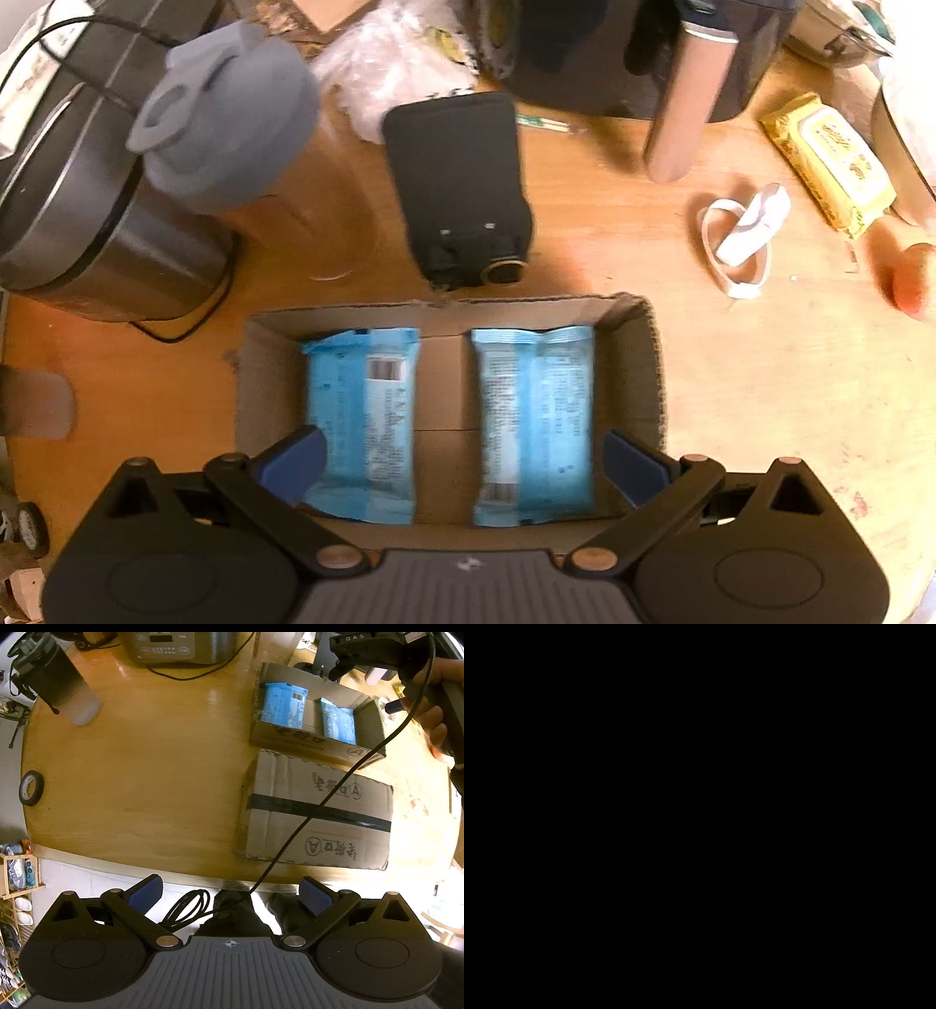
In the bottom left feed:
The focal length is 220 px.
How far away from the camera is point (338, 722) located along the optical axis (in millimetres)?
321

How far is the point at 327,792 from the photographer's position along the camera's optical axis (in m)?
0.254

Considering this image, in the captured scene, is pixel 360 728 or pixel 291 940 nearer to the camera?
pixel 291 940

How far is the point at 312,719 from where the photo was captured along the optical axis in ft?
1.115

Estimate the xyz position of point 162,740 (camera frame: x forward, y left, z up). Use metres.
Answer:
(0.325, 0.113, 0.144)

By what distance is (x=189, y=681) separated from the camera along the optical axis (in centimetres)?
33.6

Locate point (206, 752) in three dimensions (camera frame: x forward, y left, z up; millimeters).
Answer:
(331, 39, 119)

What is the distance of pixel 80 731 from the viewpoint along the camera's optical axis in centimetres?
31.2

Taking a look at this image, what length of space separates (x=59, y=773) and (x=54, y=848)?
5.62 inches

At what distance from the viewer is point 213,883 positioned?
311 mm

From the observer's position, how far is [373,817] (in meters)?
0.260

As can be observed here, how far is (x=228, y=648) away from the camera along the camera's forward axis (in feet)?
0.965

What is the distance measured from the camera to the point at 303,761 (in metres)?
0.254

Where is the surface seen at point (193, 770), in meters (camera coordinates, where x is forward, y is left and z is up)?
(0.327, 0.058, 0.089)

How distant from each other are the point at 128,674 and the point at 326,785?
43.0 centimetres

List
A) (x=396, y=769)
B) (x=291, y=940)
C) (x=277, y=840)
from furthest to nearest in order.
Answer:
1. (x=396, y=769)
2. (x=277, y=840)
3. (x=291, y=940)

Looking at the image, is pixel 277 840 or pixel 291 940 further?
pixel 277 840

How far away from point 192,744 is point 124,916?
1.019 ft

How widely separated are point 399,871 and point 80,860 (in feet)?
2.030

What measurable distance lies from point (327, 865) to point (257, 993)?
23.9cm

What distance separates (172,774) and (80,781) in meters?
0.174

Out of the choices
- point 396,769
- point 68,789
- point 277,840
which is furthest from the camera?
point 396,769

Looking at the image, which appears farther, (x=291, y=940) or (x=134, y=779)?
(x=134, y=779)
